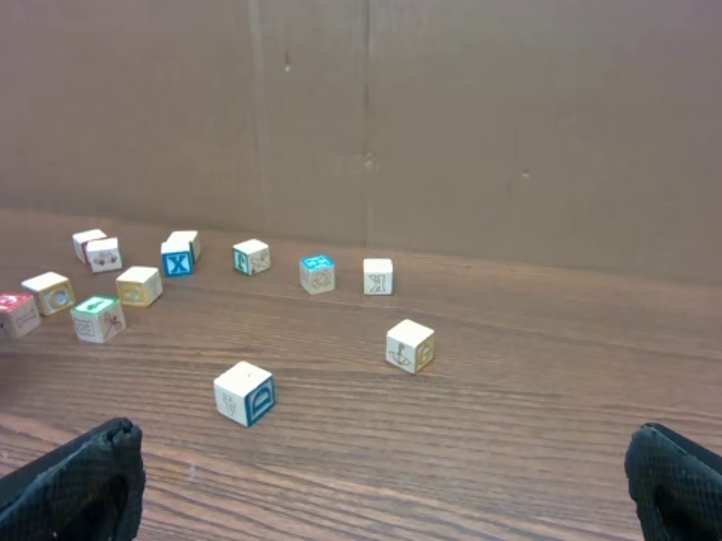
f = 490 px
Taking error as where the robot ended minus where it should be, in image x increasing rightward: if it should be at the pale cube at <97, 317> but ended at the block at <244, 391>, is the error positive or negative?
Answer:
positive
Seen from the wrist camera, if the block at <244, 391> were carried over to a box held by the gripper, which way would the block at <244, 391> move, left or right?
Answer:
right
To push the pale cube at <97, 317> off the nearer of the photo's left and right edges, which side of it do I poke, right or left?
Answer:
right
